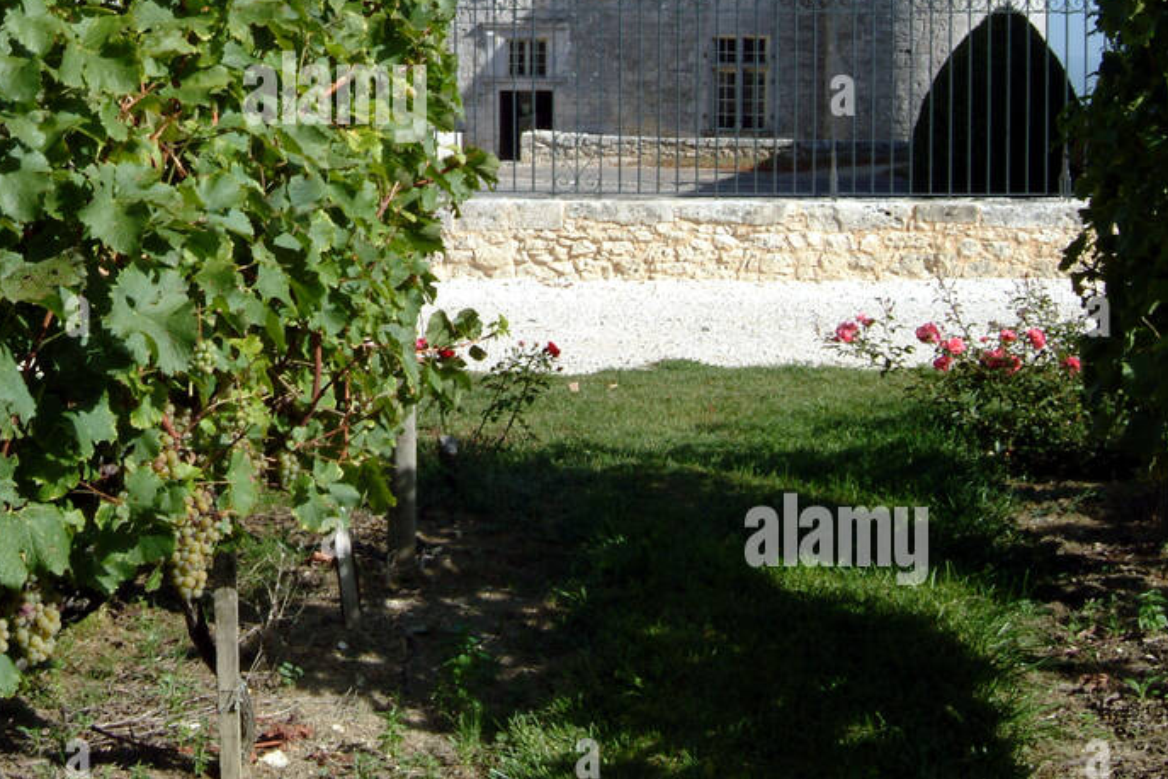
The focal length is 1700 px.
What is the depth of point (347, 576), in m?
5.430
